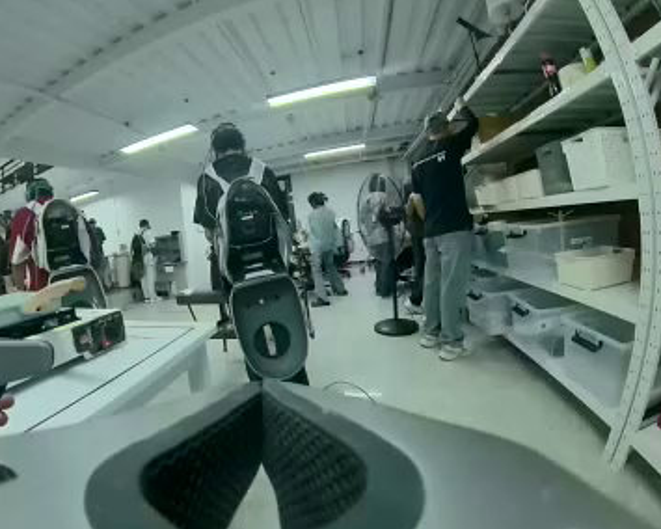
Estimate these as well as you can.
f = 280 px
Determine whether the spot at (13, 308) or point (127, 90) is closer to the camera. spot at (13, 308)
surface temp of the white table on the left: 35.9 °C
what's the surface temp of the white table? The white table's surface temp is 35.9 °C.
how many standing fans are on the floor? There is one standing fan.
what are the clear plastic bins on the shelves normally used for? They're normally used for storing and organizing items.
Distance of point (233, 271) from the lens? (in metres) 1.17
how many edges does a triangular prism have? A triangular prism has nine edges.
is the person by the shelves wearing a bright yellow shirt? No, it's dark.
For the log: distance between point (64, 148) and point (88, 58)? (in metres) 2.33
